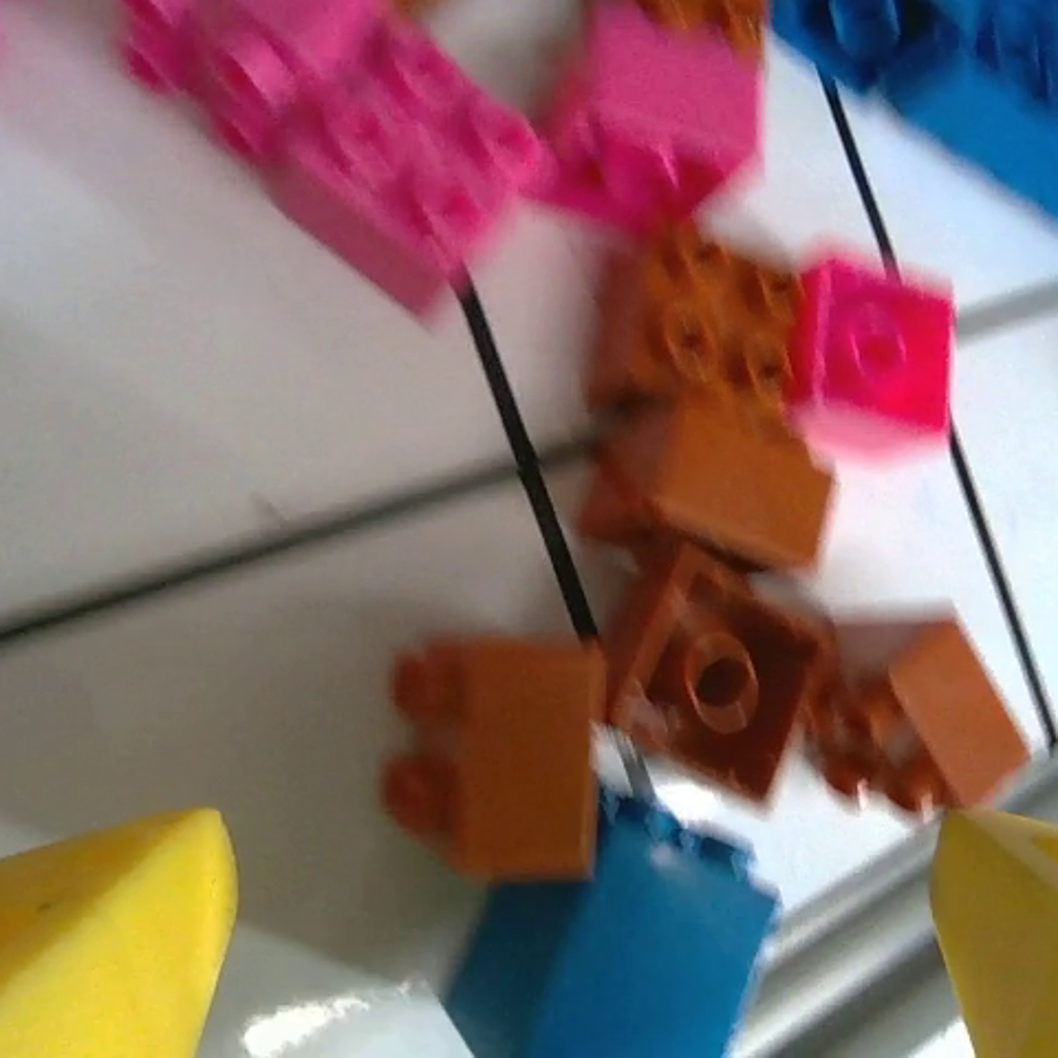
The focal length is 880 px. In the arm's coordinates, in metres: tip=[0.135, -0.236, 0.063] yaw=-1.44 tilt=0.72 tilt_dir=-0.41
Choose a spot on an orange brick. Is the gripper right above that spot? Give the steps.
Orange brick: pixel (508, 752)
Spot straight below the gripper: (506, 816)
Gap right in the image ≈ 0.000 m
Gap up in the image ≈ 0.008 m
Image right, in the arm's axes = (cos(yaw), sin(yaw)) = (cos(-1.44), sin(-1.44)) = (0.130, -0.991)
Image up, in the arm's axes = (-sin(yaw), cos(yaw)) = (0.991, 0.130)
Move = gap right * image right + gap up * image up = 0.000 * (0.130, -0.991) + 0.008 * (0.991, 0.130) = (0.008, 0.001) m
Goal = tip + move = (0.135, -0.236) + (0.008, 0.001) = (0.143, -0.235) m
Distance to move = sqrt(0.008^2 + 0.001^2) = 0.008 m
Lined up (within 0.02 m)? 0.008 < 0.02, so yes
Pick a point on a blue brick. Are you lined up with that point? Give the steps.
Blue brick: pixel (616, 951)
Spot straight below the gripper: (506, 816)
Gap right in the image ≈ 0.017 m
Gap up in the image ≈ -0.020 m
Image right, in the arm's axes = (cos(yaw), sin(yaw)) = (cos(-1.44), sin(-1.44)) = (0.130, -0.991)
Image up, in the arm's axes = (-sin(yaw), cos(yaw)) = (0.991, 0.130)
Move = gap right * image right + gap up * image up = 0.017 * (0.130, -0.991) + (-0.020) * (0.991, 0.130) = (-0.018, -0.019) m
Goal = tip + move = (0.135, -0.236) + (-0.018, -0.019) = (0.117, -0.255) m
Distance to move = sqrt((-0.018)^2 + (-0.019)^2) = 0.026 m
Lined up (within 0.02 m)? 0.026 >= 0.02, so no
